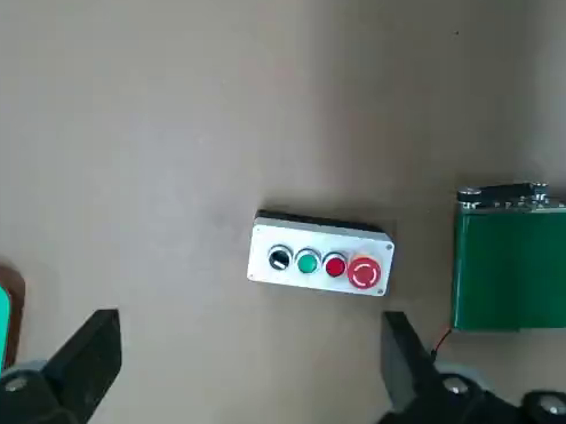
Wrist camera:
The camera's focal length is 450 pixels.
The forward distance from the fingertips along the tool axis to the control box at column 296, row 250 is 36.4 cm.
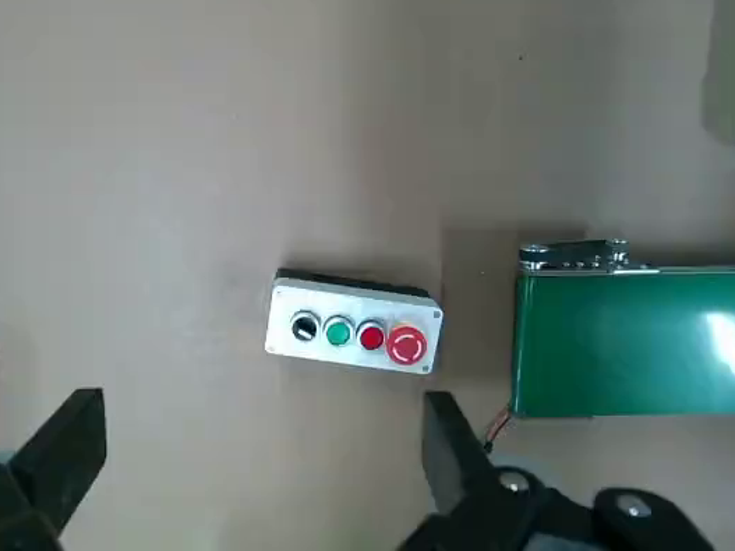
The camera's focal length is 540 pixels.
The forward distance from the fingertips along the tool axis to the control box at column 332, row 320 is 36.6 cm.
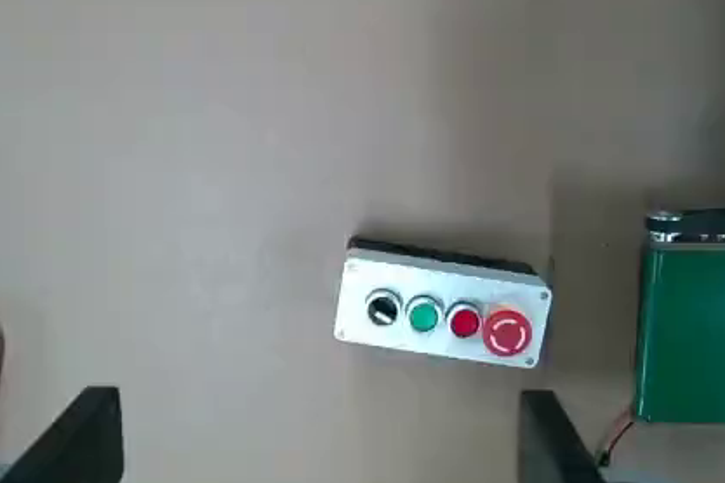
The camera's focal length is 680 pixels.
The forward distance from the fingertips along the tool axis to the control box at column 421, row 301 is 37.6 cm.
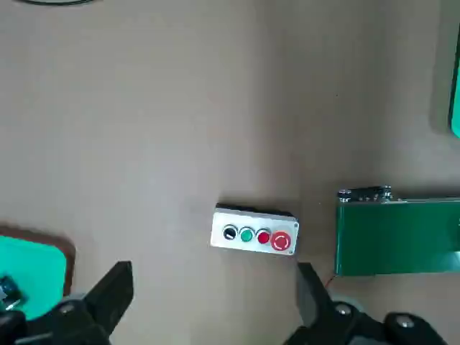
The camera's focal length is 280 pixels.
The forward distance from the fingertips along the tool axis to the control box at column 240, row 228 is 38.4 cm.
